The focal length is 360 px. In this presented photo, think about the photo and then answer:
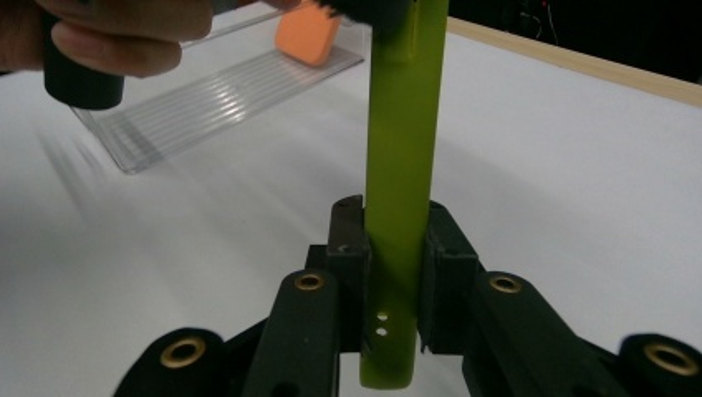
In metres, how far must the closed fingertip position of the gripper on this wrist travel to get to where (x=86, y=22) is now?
0.12

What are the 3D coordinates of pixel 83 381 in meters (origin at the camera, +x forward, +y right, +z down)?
(0.164, -0.123, 0.084)

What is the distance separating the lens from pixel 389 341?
0.292ft

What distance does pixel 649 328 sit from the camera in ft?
0.55

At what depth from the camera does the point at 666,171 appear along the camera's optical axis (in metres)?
0.24

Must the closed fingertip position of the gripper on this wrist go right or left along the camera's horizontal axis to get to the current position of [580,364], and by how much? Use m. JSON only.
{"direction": "right", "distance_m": 0.022}

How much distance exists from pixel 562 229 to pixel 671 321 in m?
0.06

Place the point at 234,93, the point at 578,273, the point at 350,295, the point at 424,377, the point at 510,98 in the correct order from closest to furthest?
the point at 350,295 < the point at 424,377 < the point at 578,273 < the point at 510,98 < the point at 234,93

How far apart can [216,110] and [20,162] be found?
15.4 centimetres

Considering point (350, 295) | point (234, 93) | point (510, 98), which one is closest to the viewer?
point (350, 295)

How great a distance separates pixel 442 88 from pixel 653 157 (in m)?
0.17

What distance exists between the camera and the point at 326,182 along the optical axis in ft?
0.81

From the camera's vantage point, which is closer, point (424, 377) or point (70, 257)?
point (424, 377)

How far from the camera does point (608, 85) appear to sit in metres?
0.32

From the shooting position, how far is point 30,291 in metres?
0.20

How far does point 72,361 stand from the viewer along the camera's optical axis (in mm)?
171

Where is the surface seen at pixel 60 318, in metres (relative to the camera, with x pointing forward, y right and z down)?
(0.187, -0.152, 0.063)

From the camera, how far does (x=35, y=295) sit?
0.20m

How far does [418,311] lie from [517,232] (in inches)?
5.81

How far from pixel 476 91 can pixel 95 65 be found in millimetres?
287

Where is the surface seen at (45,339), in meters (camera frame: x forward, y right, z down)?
(0.179, -0.153, 0.071)

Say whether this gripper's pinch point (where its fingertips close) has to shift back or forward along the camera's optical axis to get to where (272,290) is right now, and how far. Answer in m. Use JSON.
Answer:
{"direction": "forward", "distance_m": 0.079}

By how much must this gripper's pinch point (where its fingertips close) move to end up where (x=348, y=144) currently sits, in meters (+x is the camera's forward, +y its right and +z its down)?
(0.165, -0.011, -0.048)

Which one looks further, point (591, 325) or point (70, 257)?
point (70, 257)

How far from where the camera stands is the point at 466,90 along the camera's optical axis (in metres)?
0.33

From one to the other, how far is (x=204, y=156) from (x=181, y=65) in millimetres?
175

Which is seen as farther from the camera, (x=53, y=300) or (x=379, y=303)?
(x=53, y=300)
